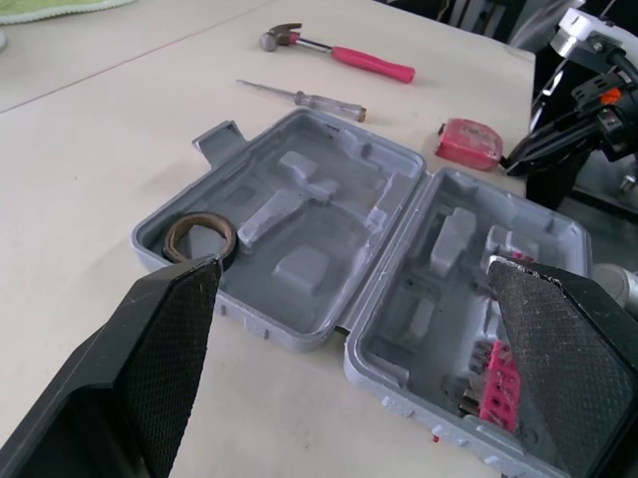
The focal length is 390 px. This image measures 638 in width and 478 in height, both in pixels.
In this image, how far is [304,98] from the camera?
37.5 cm

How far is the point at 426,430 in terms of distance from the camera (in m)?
0.182

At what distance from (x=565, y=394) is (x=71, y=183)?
0.276 meters

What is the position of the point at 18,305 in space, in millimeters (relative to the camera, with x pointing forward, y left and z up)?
(186, 145, -33)

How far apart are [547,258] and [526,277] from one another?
0.720 ft

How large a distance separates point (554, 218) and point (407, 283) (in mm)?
143

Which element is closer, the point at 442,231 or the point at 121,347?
the point at 121,347

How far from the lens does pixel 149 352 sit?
64 mm

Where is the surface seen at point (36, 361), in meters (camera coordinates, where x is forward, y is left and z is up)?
(0.170, 0.124, -0.055)

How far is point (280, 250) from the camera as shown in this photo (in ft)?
0.777

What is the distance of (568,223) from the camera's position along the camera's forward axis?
288 millimetres

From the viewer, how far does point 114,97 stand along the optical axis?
1.068 feet

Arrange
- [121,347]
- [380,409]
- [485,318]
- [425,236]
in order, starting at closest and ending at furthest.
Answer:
1. [121,347]
2. [380,409]
3. [485,318]
4. [425,236]

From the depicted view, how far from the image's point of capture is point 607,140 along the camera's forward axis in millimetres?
294

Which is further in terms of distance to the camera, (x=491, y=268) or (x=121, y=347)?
(x=491, y=268)

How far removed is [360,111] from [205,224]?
0.205 meters

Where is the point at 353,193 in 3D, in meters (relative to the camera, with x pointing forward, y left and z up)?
(0.288, -0.025, 0.032)

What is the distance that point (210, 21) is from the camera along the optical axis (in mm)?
476

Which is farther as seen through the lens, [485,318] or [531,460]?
[485,318]

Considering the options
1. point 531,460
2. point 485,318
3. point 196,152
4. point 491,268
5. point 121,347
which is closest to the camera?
point 121,347

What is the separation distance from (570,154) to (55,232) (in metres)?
0.387

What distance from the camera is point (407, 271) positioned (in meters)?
0.236

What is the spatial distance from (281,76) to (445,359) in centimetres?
32.7
